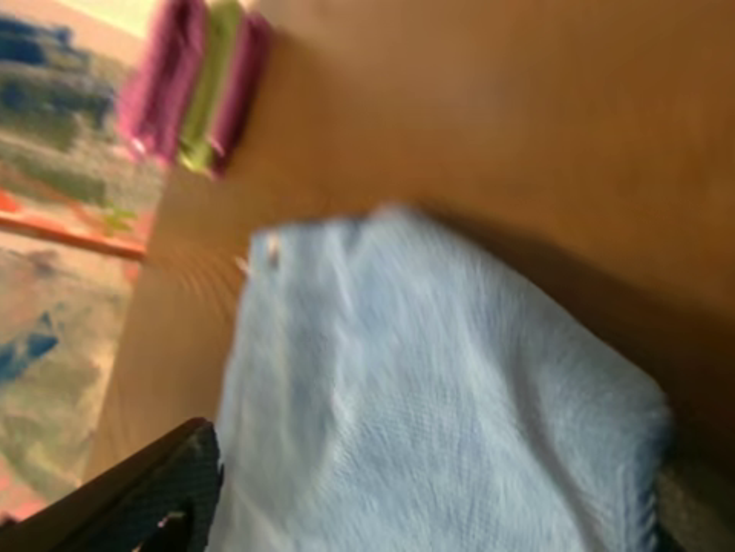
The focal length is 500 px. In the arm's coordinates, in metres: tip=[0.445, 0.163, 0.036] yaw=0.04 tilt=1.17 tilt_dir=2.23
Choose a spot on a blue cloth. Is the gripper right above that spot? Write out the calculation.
Blue cloth: at (440, 423)
Going straight down, the gripper lands at: (542, 464)
Offset right in the image ≈ -0.037 m
Offset up in the image ≈ 0.012 m
Image right, in the arm's axes = (cos(yaw), sin(yaw)) = (cos(0.04), sin(0.04)) = (0.999, 0.040)
Image up, in the arm's axes = (-sin(yaw), cos(yaw)) = (-0.040, 0.999)
Move = offset right · image right + offset up · image up = -0.037 · (0.999, 0.040) + 0.012 · (-0.040, 0.999) = (-0.037, 0.011) m
Target = tip + move = (0.445, 0.163) + (-0.037, 0.011) = (0.408, 0.174) m
Distance to move = √((-0.037)² + 0.011²) = 0.039 m
Lined up (within 0.02 m)? 0.039 ≥ 0.02, so no
